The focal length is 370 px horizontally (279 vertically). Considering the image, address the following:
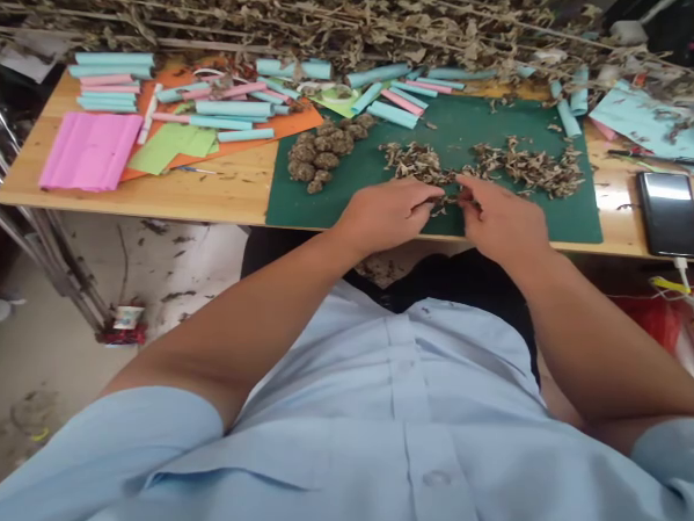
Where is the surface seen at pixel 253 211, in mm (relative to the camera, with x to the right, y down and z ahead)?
(-120, -84, 470)

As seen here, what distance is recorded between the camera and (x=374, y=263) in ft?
3.827

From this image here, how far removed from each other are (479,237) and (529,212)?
66mm

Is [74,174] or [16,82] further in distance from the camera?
[16,82]

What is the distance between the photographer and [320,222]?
47.2cm

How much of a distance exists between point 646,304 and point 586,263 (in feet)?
1.841

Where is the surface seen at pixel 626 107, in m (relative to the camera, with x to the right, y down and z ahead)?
(0.409, -0.295, 0.496)

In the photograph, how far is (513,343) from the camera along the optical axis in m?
0.543

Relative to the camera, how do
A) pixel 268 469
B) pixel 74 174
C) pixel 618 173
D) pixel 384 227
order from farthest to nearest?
pixel 618 173 → pixel 74 174 → pixel 384 227 → pixel 268 469

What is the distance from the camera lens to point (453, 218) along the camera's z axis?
47.9 centimetres

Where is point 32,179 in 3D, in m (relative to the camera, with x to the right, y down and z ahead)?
(-0.402, -0.137, 0.463)

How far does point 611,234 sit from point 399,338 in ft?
1.145

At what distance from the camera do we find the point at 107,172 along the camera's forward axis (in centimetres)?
44.5

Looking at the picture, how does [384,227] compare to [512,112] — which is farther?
[512,112]

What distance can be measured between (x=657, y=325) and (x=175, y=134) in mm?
980

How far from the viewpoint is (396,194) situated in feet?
1.290

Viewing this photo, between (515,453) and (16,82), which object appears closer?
(515,453)

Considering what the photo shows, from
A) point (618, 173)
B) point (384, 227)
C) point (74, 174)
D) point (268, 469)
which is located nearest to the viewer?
point (268, 469)

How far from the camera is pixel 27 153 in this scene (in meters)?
0.474

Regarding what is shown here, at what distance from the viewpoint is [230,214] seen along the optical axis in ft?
1.544

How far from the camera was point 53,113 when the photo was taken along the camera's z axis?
47.7 centimetres

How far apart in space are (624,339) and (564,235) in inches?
7.91

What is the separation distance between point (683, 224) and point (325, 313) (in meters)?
0.519
